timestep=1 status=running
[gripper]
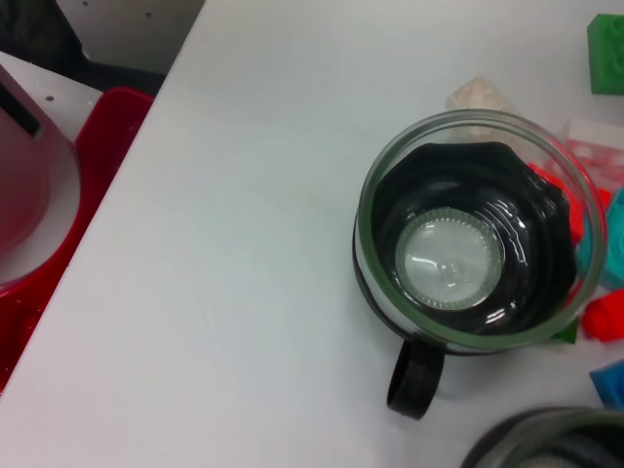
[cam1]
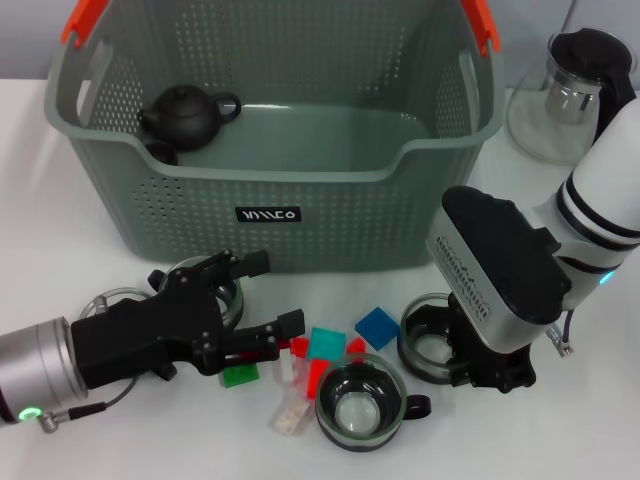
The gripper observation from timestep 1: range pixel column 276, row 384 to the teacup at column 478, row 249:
8.8 centimeters
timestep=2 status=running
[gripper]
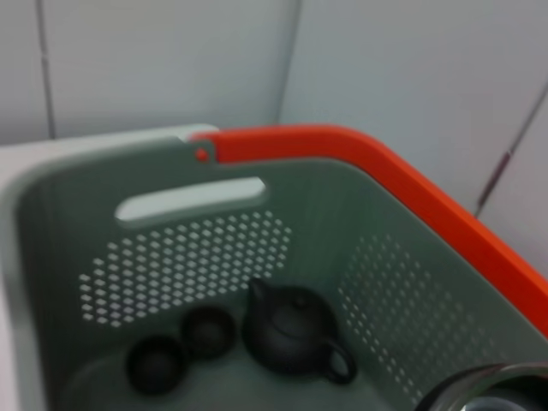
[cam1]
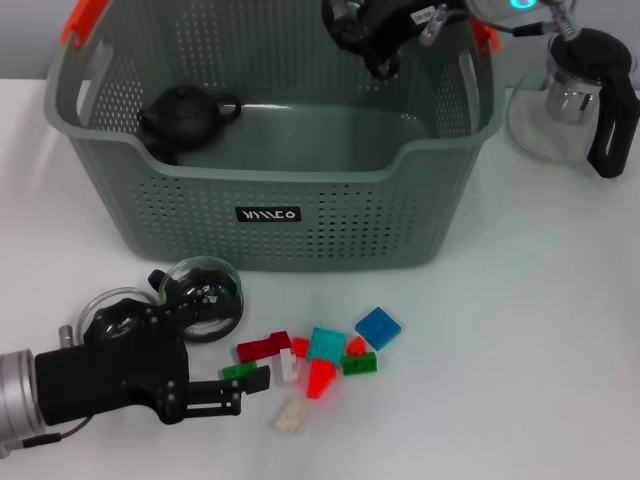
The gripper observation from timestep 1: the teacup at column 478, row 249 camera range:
21.7 centimeters
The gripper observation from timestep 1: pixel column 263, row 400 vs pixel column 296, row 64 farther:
pixel column 296, row 64
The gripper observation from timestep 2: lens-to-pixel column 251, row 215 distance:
41.3 centimeters
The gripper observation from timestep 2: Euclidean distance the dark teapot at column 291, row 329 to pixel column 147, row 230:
13.9 centimeters
